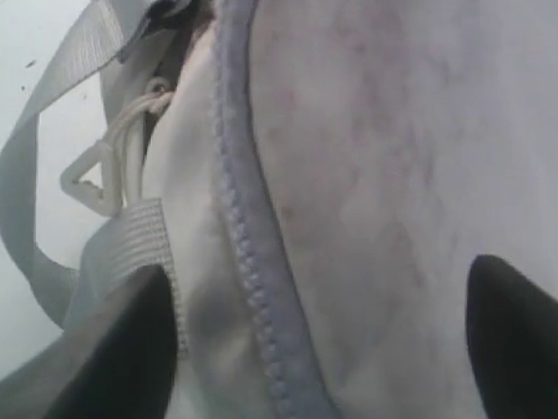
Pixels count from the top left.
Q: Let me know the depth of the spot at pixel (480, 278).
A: 11.0 centimeters.
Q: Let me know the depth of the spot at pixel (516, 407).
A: 9.8 centimeters.
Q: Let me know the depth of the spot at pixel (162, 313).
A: 11.3 centimeters.
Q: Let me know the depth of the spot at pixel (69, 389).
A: 8.1 centimeters.
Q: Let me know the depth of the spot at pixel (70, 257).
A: 26.6 centimeters.
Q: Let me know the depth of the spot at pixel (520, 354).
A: 9.5 centimeters.
